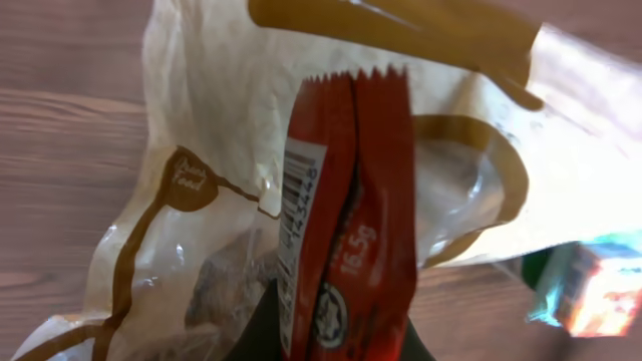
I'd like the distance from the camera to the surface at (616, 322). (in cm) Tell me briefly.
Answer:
Seen from the camera, the surface at (616, 322) lies at a depth of 26.7 centimeters.
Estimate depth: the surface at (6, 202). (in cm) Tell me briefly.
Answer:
The estimated depth of the surface at (6, 202) from the camera is 27.4 centimeters.
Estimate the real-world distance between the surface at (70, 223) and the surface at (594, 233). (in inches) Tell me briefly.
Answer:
The distance of the surface at (70, 223) from the surface at (594, 233) is about 17.9 inches.
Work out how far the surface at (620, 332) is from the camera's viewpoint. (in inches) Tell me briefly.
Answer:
In this image, the depth of the surface at (620, 332) is roughly 10.7 inches.
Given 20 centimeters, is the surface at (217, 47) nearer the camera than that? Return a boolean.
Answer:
false
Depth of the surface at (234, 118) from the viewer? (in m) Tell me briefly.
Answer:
From the viewpoint of this photo, the surface at (234, 118) is 0.288 meters away.
